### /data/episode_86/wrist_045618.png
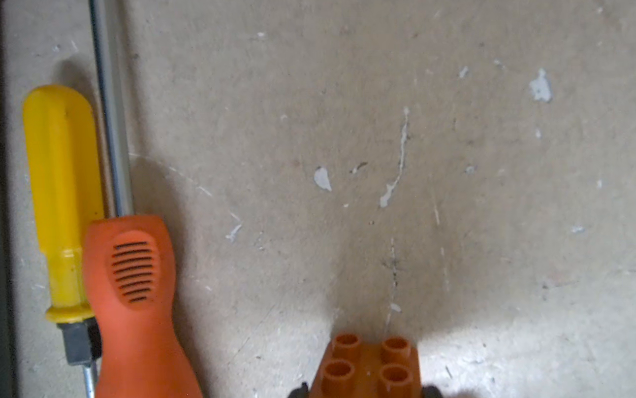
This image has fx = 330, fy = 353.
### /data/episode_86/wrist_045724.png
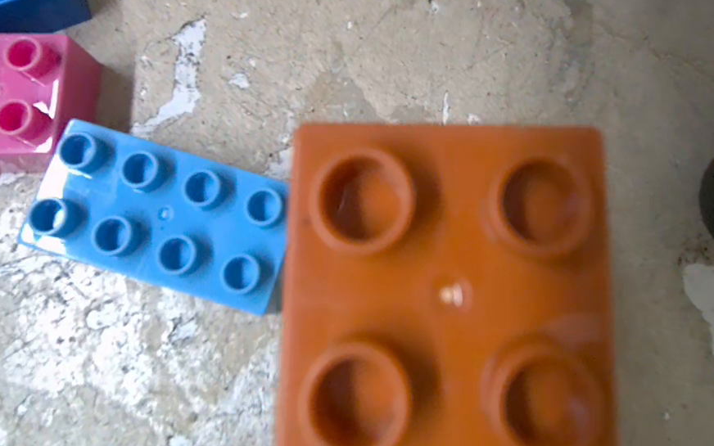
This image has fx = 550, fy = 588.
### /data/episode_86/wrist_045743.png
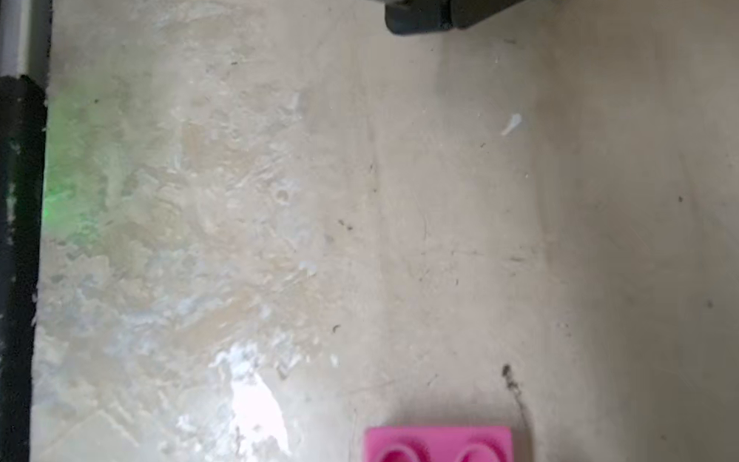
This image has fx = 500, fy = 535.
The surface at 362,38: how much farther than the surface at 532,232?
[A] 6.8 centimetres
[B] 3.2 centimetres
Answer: B
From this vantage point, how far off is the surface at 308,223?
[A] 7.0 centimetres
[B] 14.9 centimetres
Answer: B
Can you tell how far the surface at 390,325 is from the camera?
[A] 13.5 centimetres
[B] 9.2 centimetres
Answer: A
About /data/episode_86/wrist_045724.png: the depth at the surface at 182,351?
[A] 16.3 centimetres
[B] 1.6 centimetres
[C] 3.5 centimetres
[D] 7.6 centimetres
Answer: A
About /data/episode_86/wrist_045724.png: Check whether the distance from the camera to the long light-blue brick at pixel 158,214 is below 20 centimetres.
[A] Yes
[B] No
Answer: A
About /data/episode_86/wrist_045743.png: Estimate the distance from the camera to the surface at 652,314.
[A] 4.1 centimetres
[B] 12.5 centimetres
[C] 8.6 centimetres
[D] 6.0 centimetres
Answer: B
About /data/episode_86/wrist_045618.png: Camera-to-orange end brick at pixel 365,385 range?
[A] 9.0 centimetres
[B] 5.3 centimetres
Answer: A
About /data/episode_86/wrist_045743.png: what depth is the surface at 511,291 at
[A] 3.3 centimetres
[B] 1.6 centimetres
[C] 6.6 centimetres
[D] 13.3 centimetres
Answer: D
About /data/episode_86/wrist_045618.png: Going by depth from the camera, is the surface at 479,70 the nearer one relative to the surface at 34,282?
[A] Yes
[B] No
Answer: A
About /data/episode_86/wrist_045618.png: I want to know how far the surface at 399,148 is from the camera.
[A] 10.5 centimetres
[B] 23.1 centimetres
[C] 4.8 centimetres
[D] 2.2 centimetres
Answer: A
